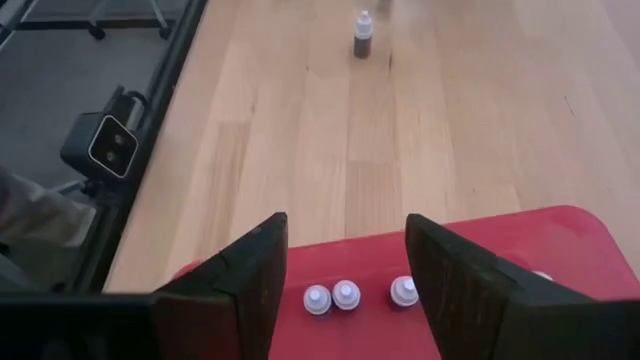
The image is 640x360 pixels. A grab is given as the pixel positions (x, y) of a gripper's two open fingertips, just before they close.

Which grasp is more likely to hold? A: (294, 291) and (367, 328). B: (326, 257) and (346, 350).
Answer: A

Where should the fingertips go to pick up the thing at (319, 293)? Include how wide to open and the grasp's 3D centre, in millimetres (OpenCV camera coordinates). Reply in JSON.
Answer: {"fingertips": [[328, 274], [337, 331]], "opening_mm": 38, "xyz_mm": [9, 85, 224]}

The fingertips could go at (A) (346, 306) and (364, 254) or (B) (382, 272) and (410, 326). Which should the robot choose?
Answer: B

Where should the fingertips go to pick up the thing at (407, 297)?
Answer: [[372, 304], [418, 291]]

